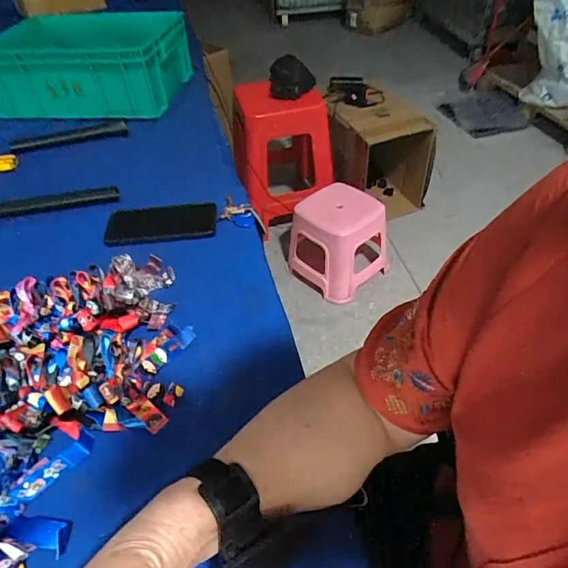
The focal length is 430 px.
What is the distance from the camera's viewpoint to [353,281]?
145.5 cm

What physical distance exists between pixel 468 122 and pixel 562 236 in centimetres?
230.9

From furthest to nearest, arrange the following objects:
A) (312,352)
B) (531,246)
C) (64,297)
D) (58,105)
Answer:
(312,352) → (58,105) → (64,297) → (531,246)

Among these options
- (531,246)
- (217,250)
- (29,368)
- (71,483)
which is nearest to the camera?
(531,246)

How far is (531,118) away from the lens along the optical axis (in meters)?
2.192

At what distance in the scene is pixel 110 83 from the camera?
0.863 meters

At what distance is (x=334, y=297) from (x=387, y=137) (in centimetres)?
59.3

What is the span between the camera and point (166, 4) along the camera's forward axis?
1.576 meters

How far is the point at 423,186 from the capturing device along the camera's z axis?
1839 millimetres

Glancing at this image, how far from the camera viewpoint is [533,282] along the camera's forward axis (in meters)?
0.239

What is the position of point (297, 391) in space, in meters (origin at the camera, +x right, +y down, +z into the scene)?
(0.012, 0.096, 0.381)

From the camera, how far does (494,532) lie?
0.264 metres

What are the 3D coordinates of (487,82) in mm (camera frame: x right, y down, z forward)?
(1168, -1156, 2453)

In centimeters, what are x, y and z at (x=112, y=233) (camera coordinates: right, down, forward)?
(-24.8, -7.4, 62.0)

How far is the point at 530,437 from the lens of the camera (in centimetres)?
23.9

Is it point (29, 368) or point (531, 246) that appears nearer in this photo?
point (531, 246)

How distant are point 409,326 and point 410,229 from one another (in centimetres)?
159.0

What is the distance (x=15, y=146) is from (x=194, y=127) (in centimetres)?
36.3

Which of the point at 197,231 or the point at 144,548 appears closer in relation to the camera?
the point at 144,548

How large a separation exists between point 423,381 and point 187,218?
435mm

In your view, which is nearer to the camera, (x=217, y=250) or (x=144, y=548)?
(x=144, y=548)

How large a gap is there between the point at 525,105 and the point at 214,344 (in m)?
2.388

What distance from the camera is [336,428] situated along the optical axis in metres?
0.359
